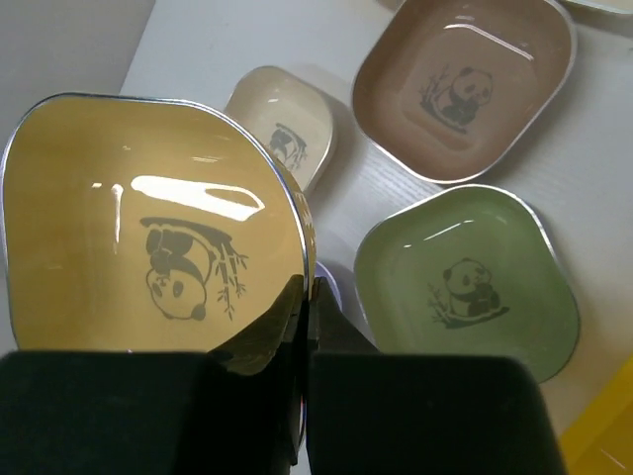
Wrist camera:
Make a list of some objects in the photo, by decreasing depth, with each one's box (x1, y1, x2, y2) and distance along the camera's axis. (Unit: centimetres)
1. beige panda bowl: [225, 66, 335, 194]; 40.4 cm
2. brown panda bowl: [352, 0, 577, 184]; 32.0 cm
3. green panda bowl: [354, 185, 580, 382]; 30.6 cm
4. yellow plastic container: [561, 358, 633, 475]; 25.4 cm

